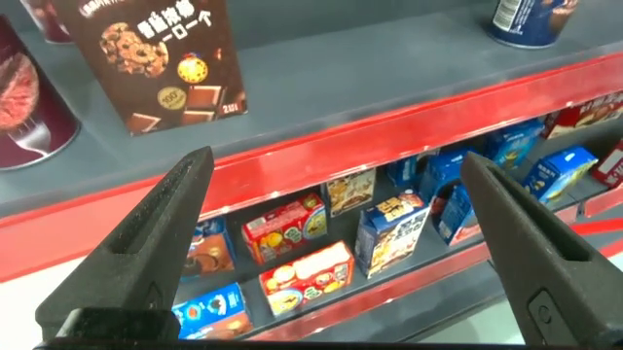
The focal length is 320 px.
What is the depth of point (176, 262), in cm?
9.5
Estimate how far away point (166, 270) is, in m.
0.09
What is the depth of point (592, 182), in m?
0.74
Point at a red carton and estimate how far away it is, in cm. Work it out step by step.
Location: (290, 225)
Endpoints: (248, 245), (324, 210)
Apparent size = √((324 − 248)² + (245 − 210)²) = 84 px
Actual size ≈ 15.7 cm
Distance = focal length × actual size ÷ apparent size = 320 × 15.7 ÷ 84 = 59.8 cm
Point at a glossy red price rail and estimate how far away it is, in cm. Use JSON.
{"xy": [269, 171], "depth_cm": 25.6}
